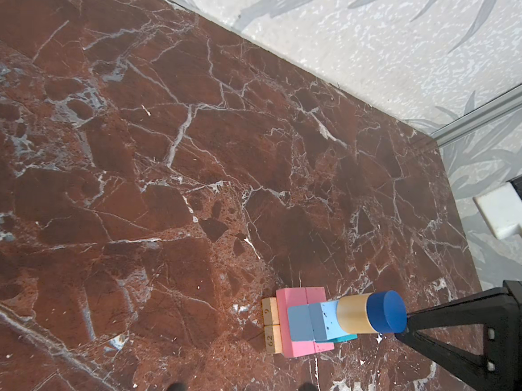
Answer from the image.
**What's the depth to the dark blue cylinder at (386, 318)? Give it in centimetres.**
22.5 cm

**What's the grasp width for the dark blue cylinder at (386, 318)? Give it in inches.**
1.2 in

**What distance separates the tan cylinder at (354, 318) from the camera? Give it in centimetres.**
24.7 cm

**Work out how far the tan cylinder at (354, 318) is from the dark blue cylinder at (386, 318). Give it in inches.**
1.1 in

